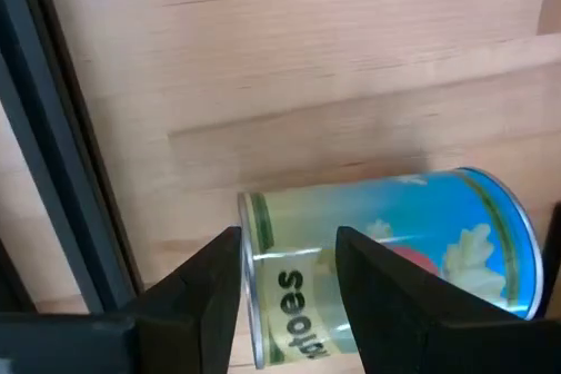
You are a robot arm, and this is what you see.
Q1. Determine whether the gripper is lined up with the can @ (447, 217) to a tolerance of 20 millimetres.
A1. No.

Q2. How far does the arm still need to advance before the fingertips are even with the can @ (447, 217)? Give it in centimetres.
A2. 1.4 centimetres.

